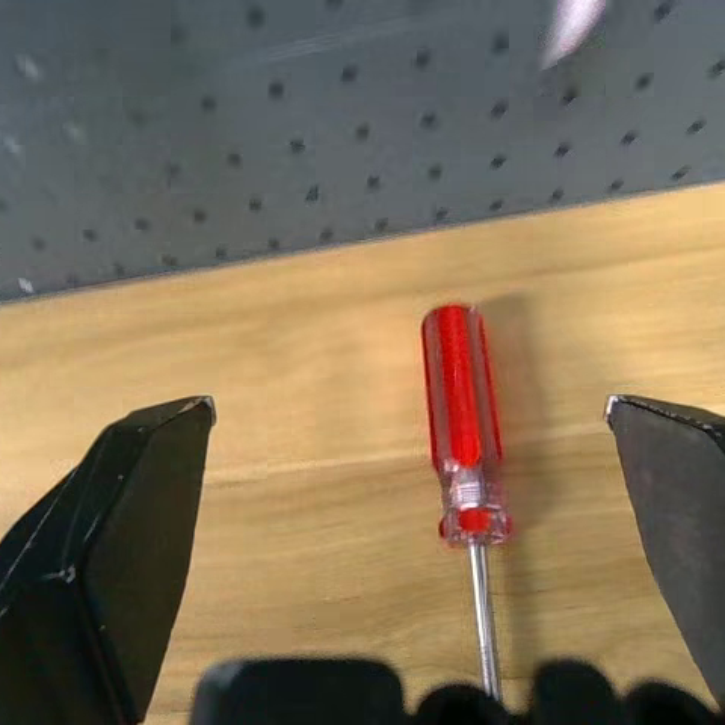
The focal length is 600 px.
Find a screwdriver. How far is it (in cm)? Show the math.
Location: (462, 419)
Opposite edges: (443, 506), (503, 499)
Size in the image = sqrt((503 - 443)^2 + (506 - 499)^2) = 60 px
True size ≈ 1.9 cm
Distance = focal length * true size / size in the image = 600 * 1.9 / 60 = 19.0 cm
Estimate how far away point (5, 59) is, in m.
0.179
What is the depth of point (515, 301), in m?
0.229
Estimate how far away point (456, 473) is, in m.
0.191
